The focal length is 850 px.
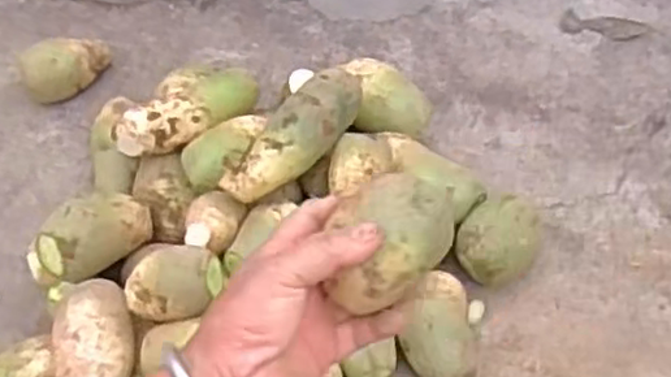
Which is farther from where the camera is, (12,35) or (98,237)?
(12,35)

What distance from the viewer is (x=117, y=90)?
95.4 cm

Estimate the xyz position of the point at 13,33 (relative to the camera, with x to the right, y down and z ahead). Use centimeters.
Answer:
(-39.3, -18.9, 100.6)

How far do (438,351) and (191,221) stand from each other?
9.76 inches

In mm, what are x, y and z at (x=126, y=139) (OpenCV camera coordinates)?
(-201, -47, 805)

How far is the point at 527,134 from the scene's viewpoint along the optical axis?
921mm

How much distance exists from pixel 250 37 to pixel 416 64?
201 millimetres

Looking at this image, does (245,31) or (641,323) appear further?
(245,31)

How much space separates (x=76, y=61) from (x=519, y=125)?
494 millimetres

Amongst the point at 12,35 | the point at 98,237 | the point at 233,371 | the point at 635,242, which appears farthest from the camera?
the point at 12,35

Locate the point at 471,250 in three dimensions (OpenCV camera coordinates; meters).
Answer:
(0.124, 0.056, 0.790)

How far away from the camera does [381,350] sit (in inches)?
29.89

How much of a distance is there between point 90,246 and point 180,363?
38.9 cm

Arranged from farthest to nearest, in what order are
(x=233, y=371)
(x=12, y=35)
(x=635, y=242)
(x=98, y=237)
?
(x=12, y=35) > (x=635, y=242) > (x=98, y=237) > (x=233, y=371)

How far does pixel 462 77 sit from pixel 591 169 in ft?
0.58

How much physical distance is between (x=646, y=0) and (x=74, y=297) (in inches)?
28.56

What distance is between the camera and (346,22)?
100.4 cm

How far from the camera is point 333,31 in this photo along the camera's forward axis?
1.00 meters

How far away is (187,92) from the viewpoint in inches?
32.00

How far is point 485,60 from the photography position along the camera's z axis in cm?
97.3

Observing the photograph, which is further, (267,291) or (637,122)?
(637,122)

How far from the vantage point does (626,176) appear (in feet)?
2.92

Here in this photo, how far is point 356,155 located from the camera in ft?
2.57
